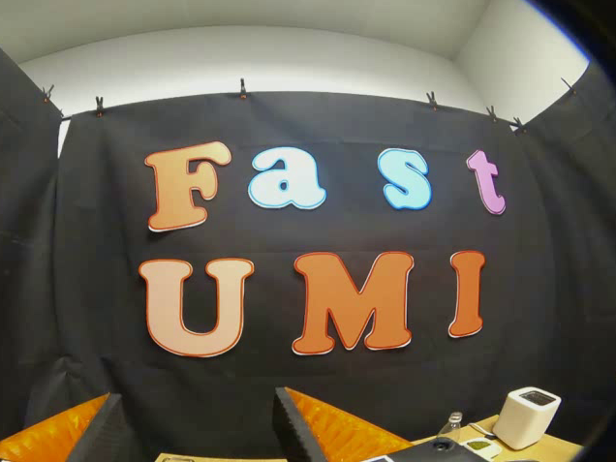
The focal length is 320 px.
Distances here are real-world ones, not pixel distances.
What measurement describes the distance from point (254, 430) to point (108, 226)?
2.602 feet

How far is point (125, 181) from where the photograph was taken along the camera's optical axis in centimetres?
79.3

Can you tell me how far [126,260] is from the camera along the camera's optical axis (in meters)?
0.738

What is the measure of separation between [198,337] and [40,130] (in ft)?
2.779

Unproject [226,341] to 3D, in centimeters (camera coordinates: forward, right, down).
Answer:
(71.4, -19.3, 31.6)

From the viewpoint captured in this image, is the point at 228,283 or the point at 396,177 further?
the point at 396,177

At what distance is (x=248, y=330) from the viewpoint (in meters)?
0.730

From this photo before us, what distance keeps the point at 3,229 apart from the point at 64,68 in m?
1.509

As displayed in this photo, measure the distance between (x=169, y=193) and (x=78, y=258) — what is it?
347 mm

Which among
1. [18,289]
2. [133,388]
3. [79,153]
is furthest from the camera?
[79,153]

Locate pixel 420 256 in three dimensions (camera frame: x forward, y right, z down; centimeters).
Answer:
(85.4, 33.3, 7.1)

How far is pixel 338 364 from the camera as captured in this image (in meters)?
0.747

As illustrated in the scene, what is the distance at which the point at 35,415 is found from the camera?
399 mm

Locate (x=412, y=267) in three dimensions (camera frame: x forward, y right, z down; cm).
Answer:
(84.0, 30.2, 10.6)

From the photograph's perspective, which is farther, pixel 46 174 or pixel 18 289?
pixel 46 174

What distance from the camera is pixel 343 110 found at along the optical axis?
0.971 m

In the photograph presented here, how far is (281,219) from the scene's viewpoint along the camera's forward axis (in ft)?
2.694

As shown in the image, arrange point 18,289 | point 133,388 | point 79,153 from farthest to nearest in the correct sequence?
point 79,153, point 133,388, point 18,289

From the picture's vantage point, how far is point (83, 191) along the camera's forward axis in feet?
2.452

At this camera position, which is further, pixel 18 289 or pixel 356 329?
pixel 356 329

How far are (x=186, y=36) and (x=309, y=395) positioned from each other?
202.4 cm

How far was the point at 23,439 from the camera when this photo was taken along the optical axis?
4.9 centimetres

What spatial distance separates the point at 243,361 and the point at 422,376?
0.529m
